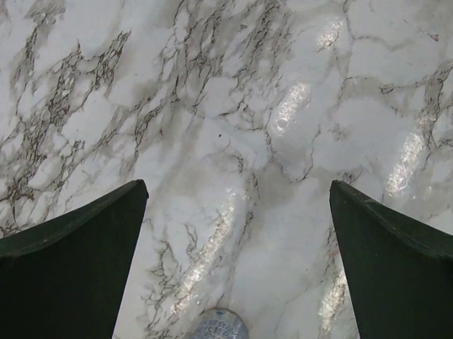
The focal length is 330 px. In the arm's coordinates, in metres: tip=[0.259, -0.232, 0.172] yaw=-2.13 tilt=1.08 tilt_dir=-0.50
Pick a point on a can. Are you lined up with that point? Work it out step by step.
Can: pixel (221, 327)
Going straight down, the gripper lands at: (263, 201)
Error right in the image: about -0.029 m
Error up in the image: about -0.096 m
Image right, in the arm's axes = (cos(yaw), sin(yaw)) = (cos(-2.13), sin(-2.13)) = (-0.531, -0.848)
Image up, in the arm's axes = (-sin(yaw), cos(yaw)) = (0.848, -0.531)
Move = error right * image right + error up * image up = -0.029 * (-0.531, -0.848) + (-0.096) * (0.848, -0.531) = (-0.066, 0.076) m
Target = tip + move = (0.259, -0.232) + (-0.066, 0.076) = (0.193, -0.156) m
Length of the move = sqrt((-0.066)^2 + 0.076^2) = 0.101 m
Lined up (within 0.02 m)? 0.101 >= 0.02, so no
